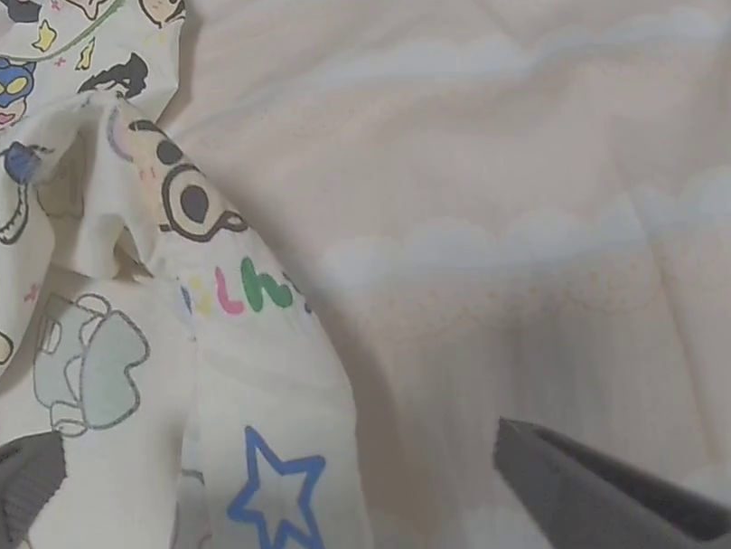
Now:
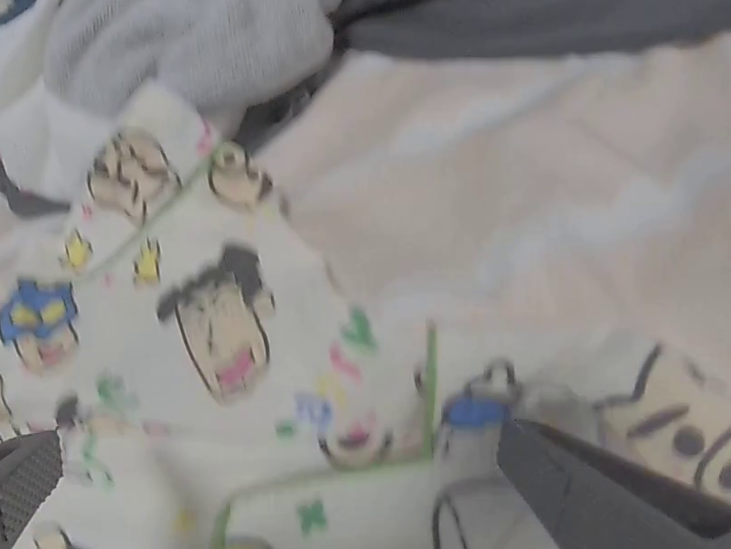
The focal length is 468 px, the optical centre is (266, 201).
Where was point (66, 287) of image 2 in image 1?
[31, 64]
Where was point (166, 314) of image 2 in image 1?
[89, 84]
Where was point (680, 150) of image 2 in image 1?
[551, 25]
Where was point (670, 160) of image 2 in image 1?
[537, 31]
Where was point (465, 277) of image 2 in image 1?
[315, 84]
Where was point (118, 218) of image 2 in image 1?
[78, 13]
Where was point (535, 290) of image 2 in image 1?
[361, 100]
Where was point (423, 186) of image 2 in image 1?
[317, 17]
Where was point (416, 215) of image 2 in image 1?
[301, 37]
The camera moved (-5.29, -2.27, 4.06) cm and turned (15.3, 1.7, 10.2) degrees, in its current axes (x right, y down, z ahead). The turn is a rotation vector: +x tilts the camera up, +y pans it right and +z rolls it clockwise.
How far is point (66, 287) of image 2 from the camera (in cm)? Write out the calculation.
Match in image 1: (31, 64)
Lens distortion: too large to triangulate
Depth: about 20.2 cm
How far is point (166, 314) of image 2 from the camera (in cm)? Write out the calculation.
Match in image 1: (89, 84)
Lens distortion: too large to triangulate
Depth: about 15.7 cm
